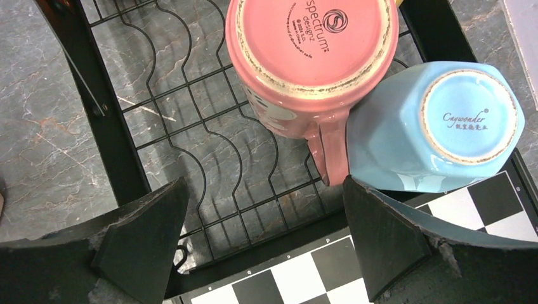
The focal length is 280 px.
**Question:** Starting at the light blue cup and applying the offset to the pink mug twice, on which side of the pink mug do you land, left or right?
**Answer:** left

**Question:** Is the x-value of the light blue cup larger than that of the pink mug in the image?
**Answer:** yes

